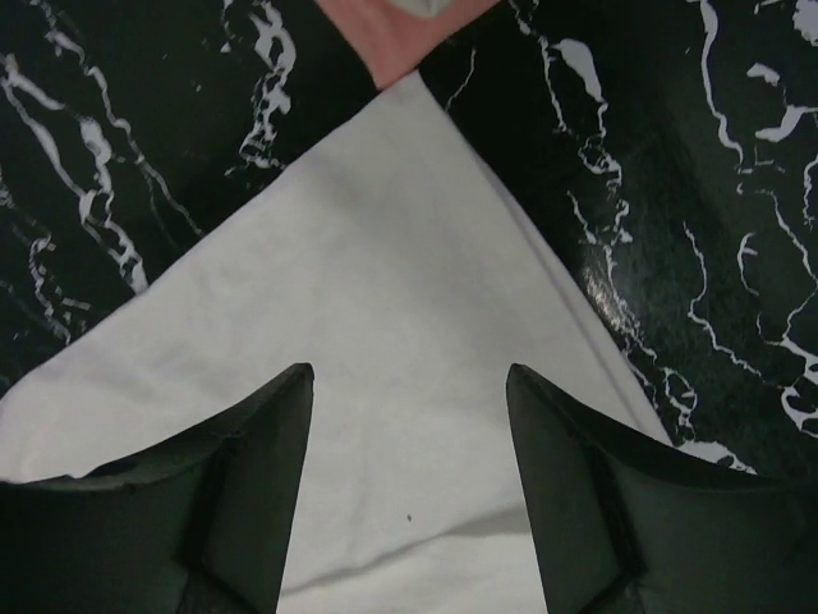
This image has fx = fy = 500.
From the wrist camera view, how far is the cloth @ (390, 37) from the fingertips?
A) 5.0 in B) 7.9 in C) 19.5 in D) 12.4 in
A)
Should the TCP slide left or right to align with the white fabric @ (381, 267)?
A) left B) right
A)
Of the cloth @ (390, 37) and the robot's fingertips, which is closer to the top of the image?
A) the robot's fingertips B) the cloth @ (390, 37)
B)
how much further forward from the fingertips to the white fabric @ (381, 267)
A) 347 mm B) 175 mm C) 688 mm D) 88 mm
D)
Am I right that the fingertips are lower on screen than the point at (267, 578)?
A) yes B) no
B)
